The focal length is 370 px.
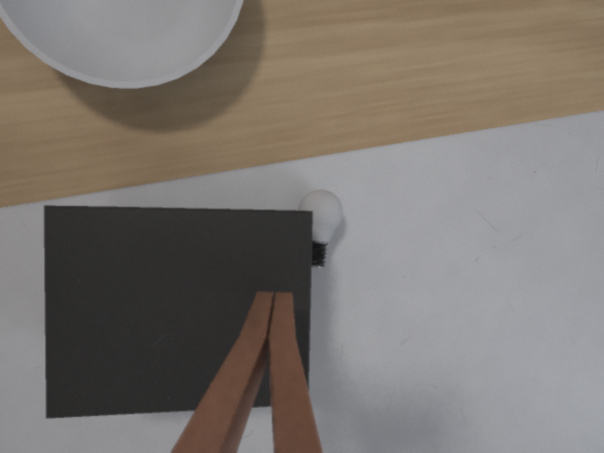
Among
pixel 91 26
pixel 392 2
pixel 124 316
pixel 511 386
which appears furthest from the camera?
pixel 511 386

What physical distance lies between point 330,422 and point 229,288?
0.414 feet

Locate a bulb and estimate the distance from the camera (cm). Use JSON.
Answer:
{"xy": [322, 221], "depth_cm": 18.9}

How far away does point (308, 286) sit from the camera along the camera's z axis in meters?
0.149

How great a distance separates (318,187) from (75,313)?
0.131m

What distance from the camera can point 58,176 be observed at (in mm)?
191

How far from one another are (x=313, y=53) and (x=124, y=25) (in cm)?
9.9

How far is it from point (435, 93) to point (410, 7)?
2.01 inches

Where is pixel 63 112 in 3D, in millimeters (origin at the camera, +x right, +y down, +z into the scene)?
(-122, -58, 190)

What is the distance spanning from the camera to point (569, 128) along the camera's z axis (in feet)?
0.760

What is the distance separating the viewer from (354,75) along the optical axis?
0.690 ft

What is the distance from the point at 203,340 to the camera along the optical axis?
144 mm

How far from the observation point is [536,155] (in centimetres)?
22.9

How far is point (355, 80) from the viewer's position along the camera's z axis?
21.1 cm

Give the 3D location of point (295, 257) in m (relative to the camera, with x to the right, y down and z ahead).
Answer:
(-0.002, 0.012, 0.148)

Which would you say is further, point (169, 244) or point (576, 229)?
point (576, 229)

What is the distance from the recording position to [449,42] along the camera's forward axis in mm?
217

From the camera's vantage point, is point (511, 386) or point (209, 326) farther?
point (511, 386)

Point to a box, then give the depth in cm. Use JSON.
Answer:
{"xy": [161, 301], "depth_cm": 14.1}
